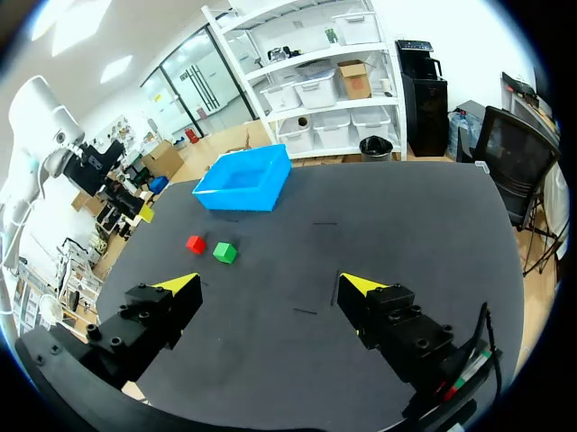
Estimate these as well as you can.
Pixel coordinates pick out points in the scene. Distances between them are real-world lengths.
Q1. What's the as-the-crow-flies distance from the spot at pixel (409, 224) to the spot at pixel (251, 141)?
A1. around 254.2 centimeters

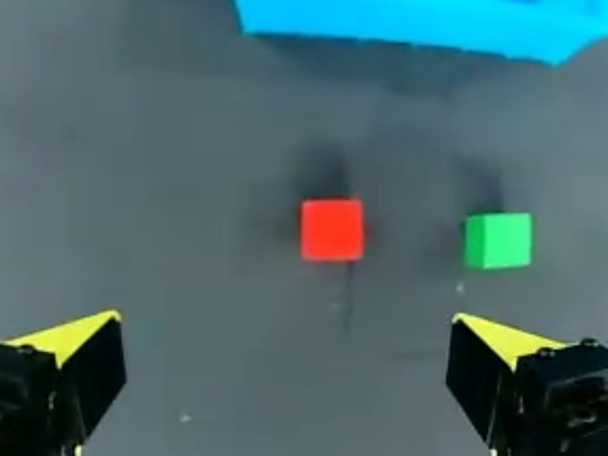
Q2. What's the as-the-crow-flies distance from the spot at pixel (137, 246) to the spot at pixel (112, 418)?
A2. around 12.1 centimeters

